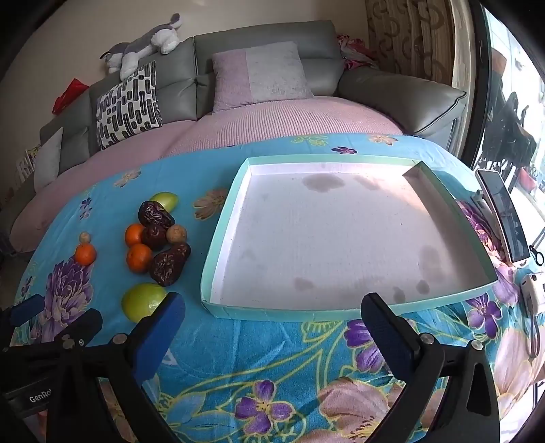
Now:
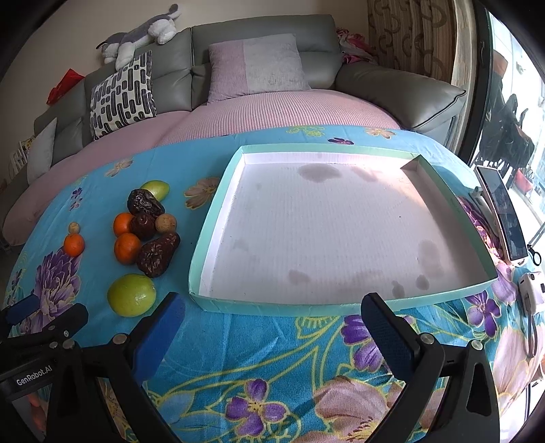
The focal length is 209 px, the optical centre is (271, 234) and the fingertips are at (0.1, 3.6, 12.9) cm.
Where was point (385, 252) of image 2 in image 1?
[387, 258]
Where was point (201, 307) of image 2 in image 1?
[212, 314]
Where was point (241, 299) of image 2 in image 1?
[249, 305]
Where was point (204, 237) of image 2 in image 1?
[214, 248]
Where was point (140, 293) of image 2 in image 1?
[153, 301]
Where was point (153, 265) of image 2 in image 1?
[166, 275]
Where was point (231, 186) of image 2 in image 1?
[238, 198]
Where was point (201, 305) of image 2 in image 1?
[212, 311]
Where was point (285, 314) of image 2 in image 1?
[291, 319]
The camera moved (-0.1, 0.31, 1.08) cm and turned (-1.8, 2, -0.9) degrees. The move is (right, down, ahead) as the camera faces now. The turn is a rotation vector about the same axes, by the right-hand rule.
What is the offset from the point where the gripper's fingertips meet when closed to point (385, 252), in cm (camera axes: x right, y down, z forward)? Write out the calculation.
Match in image 1: (387, 258)
Lens distortion: too large to triangulate
Depth by eye ≈ 18.2 cm
Right of the camera ≈ 11.1 cm
Down from the camera ≈ 1.8 cm
Offset = (right, down, depth) - fingertips = (11.1, 1.8, 18.2) - (0.1, 3.6, 12.9) = (11.0, -1.8, 5.3) cm
Between the fingers? no
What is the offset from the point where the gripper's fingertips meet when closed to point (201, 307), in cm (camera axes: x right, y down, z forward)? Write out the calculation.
Match in image 1: (212, 314)
Lens distortion: small
Corrected for the turn = (212, 314) rotated by (1.8, -2, 0.9) degrees = (204, 306)
Disparity in x = 204 - 201 = 3 px, too small to triangulate
Depth by eye ≈ 15.4 cm
Right of the camera ≈ -5.6 cm
Down from the camera ≈ 5.8 cm
Offset = (right, down, depth) - fingertips = (-5.6, 5.8, 15.4) - (0.1, 3.6, 12.9) = (-5.7, 2.2, 2.5) cm
Between the fingers? no
